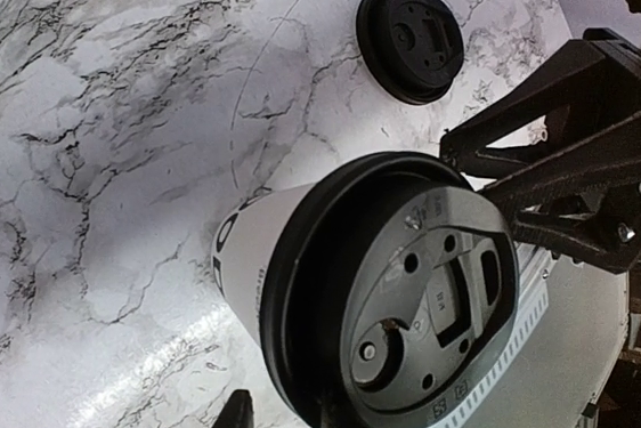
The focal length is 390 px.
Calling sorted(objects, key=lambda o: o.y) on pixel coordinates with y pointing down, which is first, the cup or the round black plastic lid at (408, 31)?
The round black plastic lid.

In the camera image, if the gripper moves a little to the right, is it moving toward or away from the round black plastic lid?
Toward.

